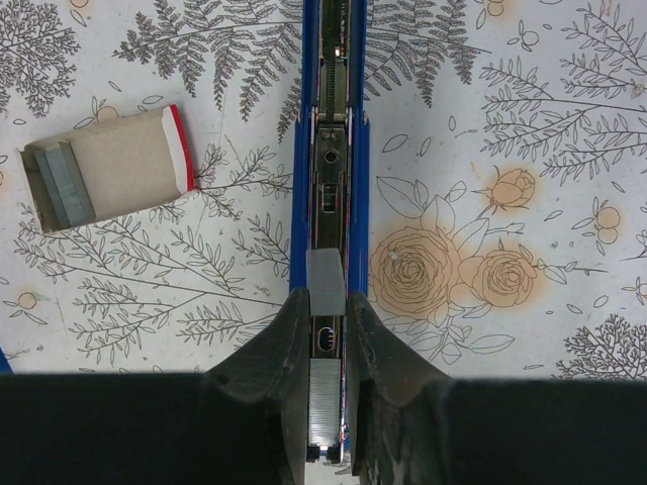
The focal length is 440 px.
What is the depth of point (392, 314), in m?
0.199
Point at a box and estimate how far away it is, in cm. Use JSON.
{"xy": [132, 154], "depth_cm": 19.4}
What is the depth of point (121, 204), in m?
0.195
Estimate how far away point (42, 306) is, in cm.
20.3
